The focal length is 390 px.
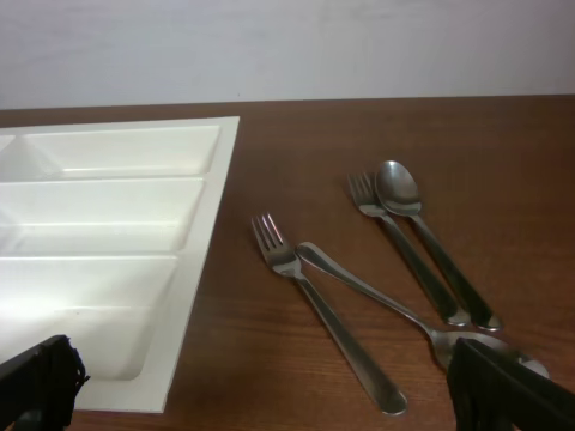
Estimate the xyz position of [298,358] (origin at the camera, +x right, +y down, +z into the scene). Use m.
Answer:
(0.008, 0.102, 0.278)

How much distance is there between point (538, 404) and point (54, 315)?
0.356 meters

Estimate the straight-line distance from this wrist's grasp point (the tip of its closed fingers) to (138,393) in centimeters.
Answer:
16.2

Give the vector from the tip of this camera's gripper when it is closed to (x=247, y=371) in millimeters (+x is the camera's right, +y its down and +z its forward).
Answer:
(-22, 76, 177)

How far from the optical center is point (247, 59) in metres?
0.563

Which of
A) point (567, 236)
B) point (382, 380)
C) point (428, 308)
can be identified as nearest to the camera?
point (382, 380)

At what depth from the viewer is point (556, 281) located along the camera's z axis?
0.319m

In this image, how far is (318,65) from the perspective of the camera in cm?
56.3

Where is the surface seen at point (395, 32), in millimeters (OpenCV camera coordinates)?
(145, -247, 532)

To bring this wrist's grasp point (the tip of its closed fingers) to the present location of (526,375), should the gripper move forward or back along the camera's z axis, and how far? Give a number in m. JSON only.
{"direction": "back", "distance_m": 0.019}

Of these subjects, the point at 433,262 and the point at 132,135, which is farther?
the point at 132,135

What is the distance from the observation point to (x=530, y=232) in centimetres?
36.6

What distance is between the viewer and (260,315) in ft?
1.014

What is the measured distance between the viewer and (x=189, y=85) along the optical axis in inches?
23.38

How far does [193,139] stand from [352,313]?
0.883 ft

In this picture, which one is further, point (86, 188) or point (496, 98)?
point (496, 98)

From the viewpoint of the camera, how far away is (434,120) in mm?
557

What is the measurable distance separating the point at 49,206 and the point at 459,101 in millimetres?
573

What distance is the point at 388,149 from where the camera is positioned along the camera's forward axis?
0.503 m

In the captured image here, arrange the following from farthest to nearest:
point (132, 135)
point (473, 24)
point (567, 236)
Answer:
point (473, 24) > point (132, 135) > point (567, 236)

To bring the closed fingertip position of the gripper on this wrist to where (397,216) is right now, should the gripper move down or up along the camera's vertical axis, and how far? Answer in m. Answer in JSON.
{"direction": "up", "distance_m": 0.034}

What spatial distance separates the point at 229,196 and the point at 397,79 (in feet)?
1.022

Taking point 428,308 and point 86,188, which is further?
point 86,188

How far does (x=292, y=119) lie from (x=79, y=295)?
39.5cm

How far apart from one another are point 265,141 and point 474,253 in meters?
0.305

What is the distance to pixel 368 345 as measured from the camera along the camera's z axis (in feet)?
0.933

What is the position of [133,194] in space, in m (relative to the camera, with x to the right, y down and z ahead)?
(-0.153, -0.021, 0.375)
